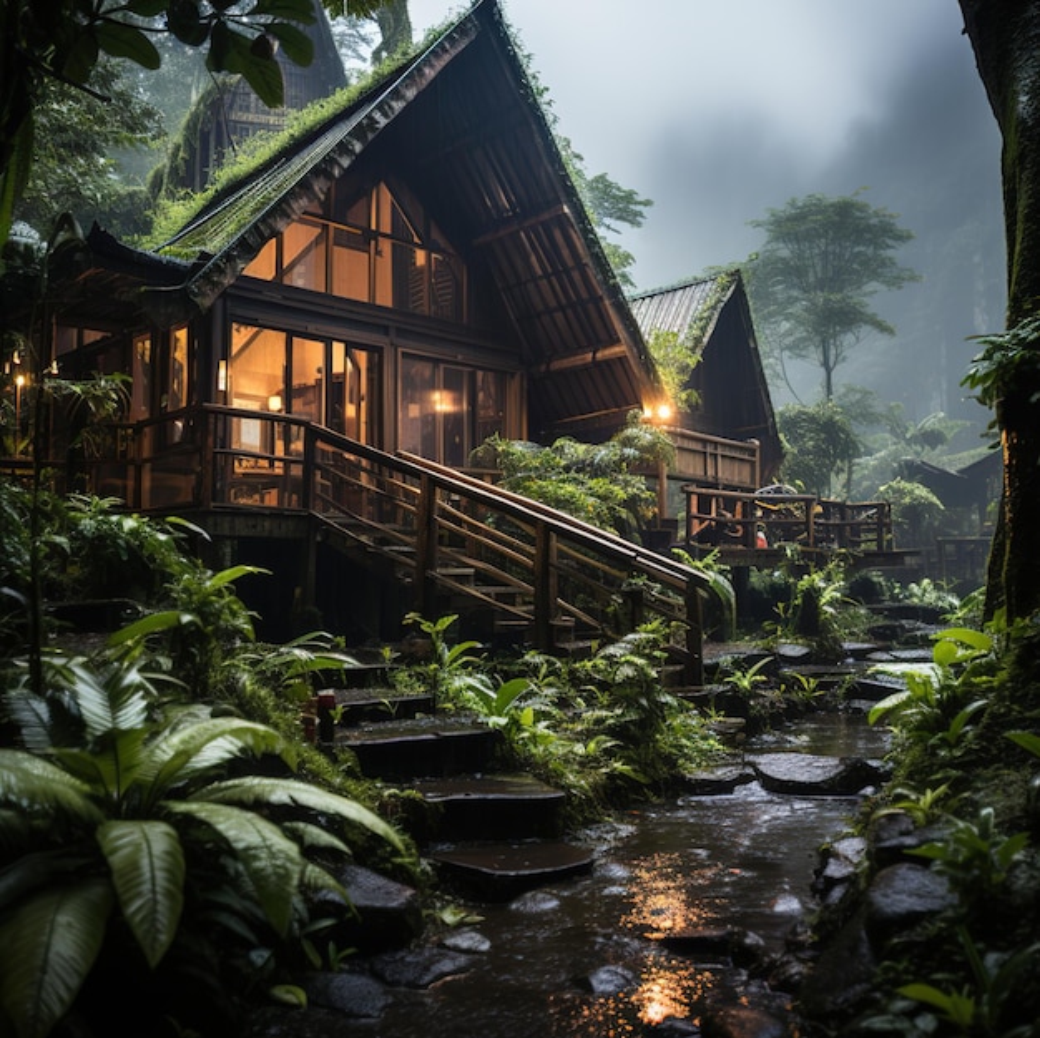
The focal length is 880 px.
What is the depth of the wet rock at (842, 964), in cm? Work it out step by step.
Opposite edges: (868, 936), (805, 1014)
True size ≈ 31.9 cm
Size in the image = sqrt((868 - 805)^2 + (1014 - 936)^2) = 100 px
Depth = focal length * true size / size in the image = 880 * 31.9 / 100 = 280.7 cm
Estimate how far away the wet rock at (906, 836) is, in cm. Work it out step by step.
Opposite edges: (867, 834), (940, 834)
True size ≈ 27.8 cm
Size in the image = 940 - 867 = 73 px
Depth = focal length * true size / size in the image = 880 * 27.8 / 73 = 335.1 cm
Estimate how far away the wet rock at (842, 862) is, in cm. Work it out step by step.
Opposite edges: (813, 889), (865, 840)
True size ≈ 32.3 cm
Size in the image = sqrt((865 - 813)^2 + (889 - 840)^2) = 71 px
Depth = focal length * true size / size in the image = 880 * 32.3 / 71 = 400.3 cm
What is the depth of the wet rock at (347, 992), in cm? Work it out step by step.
Opposite edges: (308, 982), (388, 1004)
True size ≈ 29.2 cm
Size in the image = sqrt((388 - 308)^2 + (1004 - 982)^2) = 83 px
Depth = focal length * true size / size in the image = 880 * 29.2 / 83 = 309.6 cm
